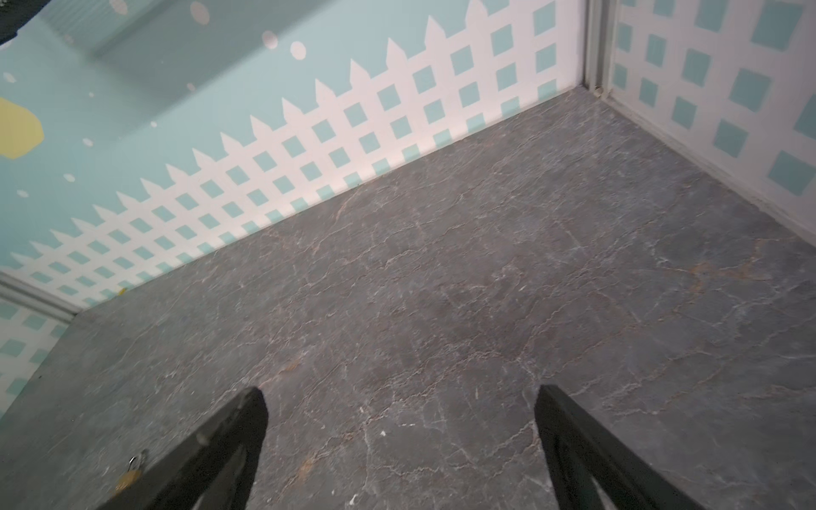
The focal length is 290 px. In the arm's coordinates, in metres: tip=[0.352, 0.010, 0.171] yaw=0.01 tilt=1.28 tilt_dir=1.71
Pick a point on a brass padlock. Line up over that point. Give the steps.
Brass padlock: pixel (137, 463)
Spot straight below the gripper: (488, 479)
Error right in the picture ≈ -0.396 m
Error up in the picture ≈ 0.037 m
Picture right, in the arm's axes = (cos(yaw), sin(yaw)) = (cos(0.01), sin(0.01)) = (1.000, 0.010)
Picture up, in the arm's axes = (-sin(yaw), cos(yaw)) = (-0.010, 1.000)
Move = error right × picture right + error up × picture up = -0.396 × (1.000, 0.010) + 0.037 × (-0.010, 1.000) = (-0.396, 0.033) m
Goal = tip + move = (0.352, 0.010) + (-0.396, 0.033) = (-0.044, 0.043) m
Length of the move = √((-0.396)² + 0.033²) = 0.397 m
Lined up before the move (within 0.02 m)? 0.397 ≥ 0.02, so no
